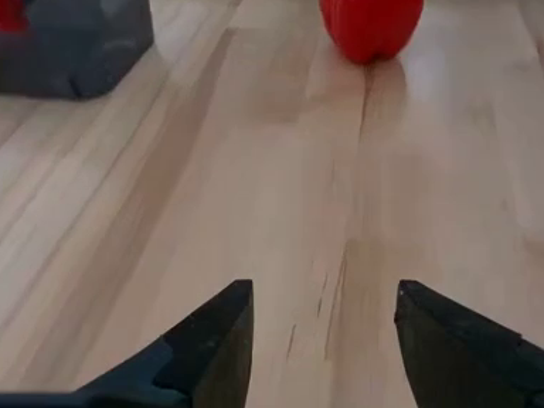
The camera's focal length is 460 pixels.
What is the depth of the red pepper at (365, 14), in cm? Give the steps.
Actual size: about 7.4 cm
Edge pixels: (323, 14), (420, 14)
Apparent size = 420 - 323 = 97 px
Distance from the camera = focal length * actual size / apparent size = 460 * 7.4 / 97 = 35.1 cm
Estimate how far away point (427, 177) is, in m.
0.28
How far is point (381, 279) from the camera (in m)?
0.23
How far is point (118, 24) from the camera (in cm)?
36.3
